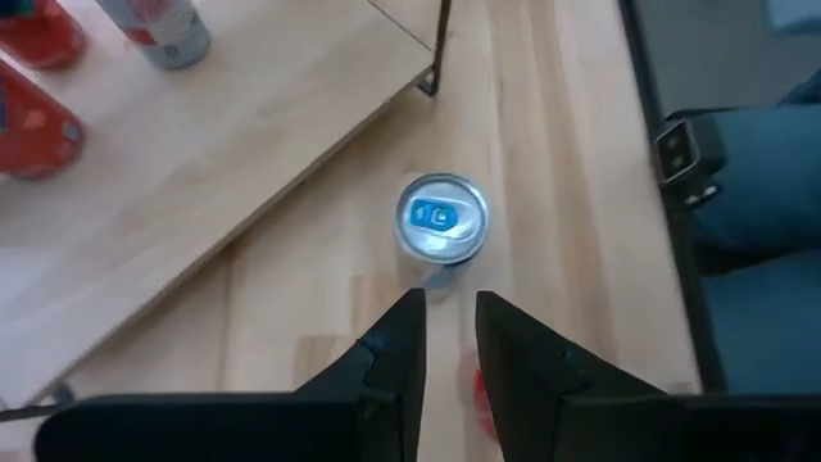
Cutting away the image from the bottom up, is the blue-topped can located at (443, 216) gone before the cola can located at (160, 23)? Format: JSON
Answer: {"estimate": "yes"}
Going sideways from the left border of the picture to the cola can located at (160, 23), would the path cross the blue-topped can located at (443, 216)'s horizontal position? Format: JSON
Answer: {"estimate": "no"}
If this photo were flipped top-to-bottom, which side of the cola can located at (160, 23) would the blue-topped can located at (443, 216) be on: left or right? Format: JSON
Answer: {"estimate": "right"}
